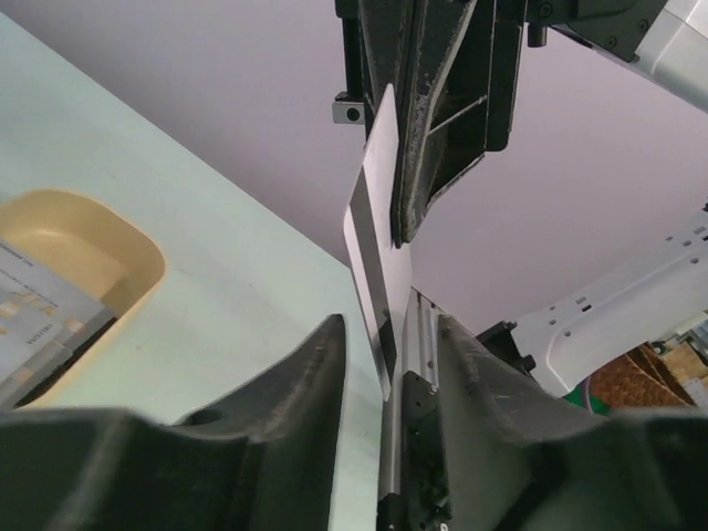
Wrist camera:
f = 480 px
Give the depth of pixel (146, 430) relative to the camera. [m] 0.035 meters
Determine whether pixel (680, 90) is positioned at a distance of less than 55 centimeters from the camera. Yes
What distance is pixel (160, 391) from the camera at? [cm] 33.8 centimeters
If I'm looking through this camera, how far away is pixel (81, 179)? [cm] 44.1 centimeters
